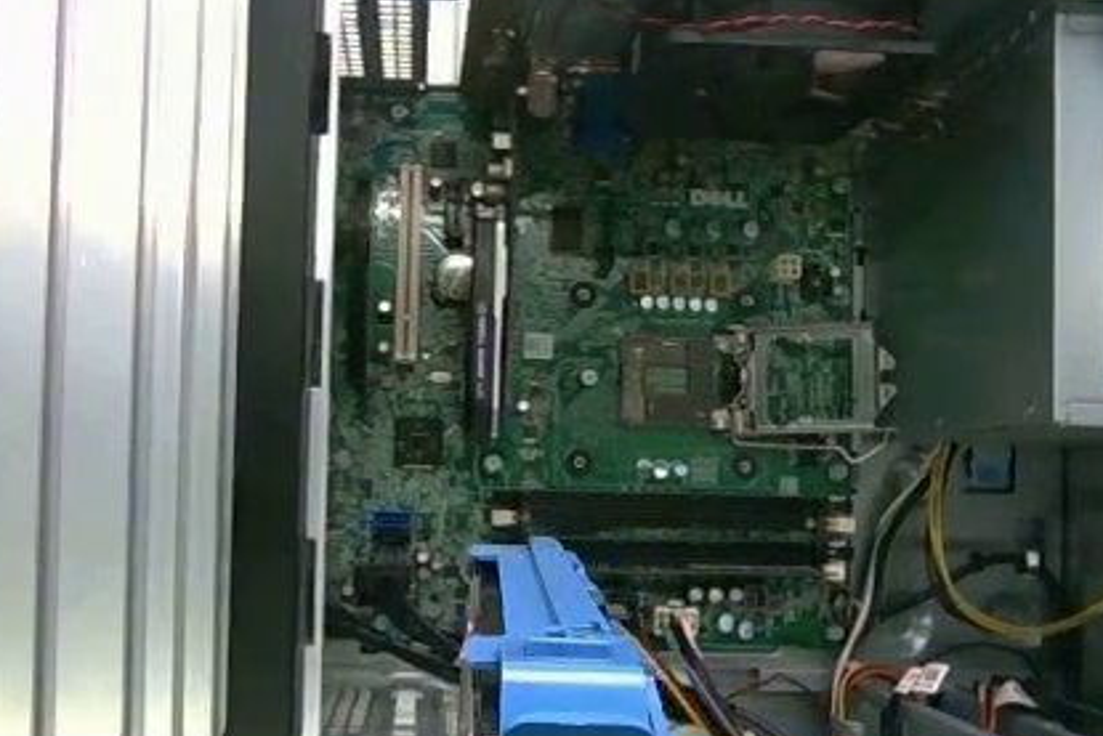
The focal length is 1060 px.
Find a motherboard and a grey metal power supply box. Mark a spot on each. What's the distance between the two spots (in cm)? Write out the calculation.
Motherboard: at (607, 354), depth ≈ 47.4 cm
Grey metal power supply box: at (1080, 251), depth ≈ 34.1 cm
Difference in the image plane ≈ 14.2 cm
Depth difference = 47.4 - 34.1 = 13.3 cm
Straight-line distance = sqrt(difference in the image plane^2 + depth difference^2) = sqrt(14.2^2 + 13.3^2) = 19.5 cm
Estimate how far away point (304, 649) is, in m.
0.31
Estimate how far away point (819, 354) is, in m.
0.48
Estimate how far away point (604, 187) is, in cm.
47.6
